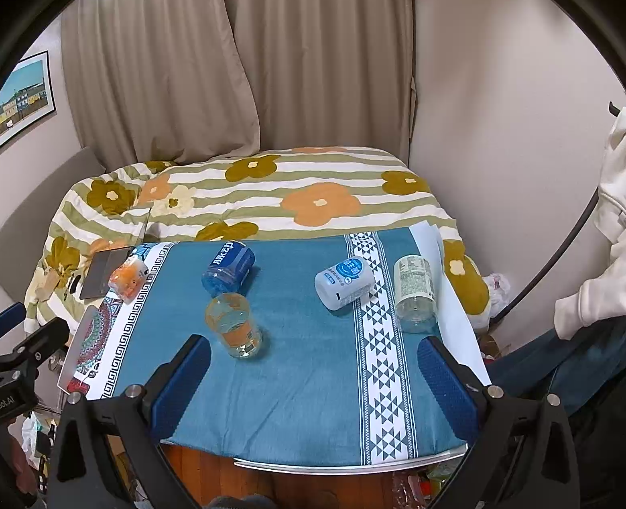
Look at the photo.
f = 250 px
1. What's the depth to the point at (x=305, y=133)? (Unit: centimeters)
135.7 cm
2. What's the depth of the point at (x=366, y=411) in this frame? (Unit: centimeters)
25.9 cm
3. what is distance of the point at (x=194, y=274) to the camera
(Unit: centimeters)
43.9 cm
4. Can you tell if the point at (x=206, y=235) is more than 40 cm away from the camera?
Yes
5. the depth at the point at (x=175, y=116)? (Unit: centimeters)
114.3 cm
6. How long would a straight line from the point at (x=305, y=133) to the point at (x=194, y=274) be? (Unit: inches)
47.5 in
